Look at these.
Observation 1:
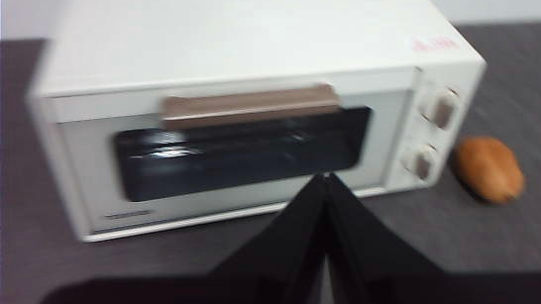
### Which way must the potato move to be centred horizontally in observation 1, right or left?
Left.

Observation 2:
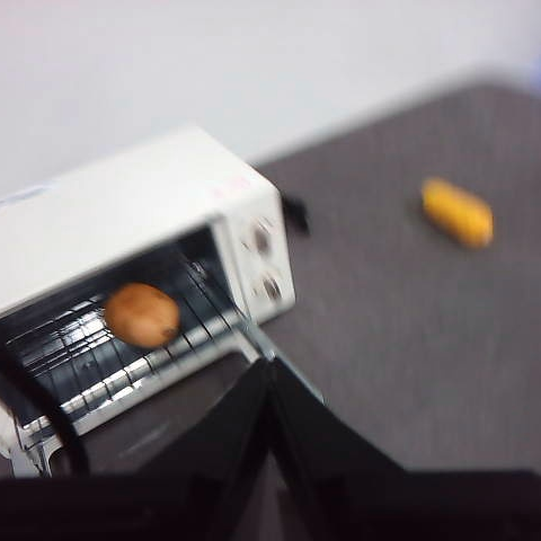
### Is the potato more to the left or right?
Left.

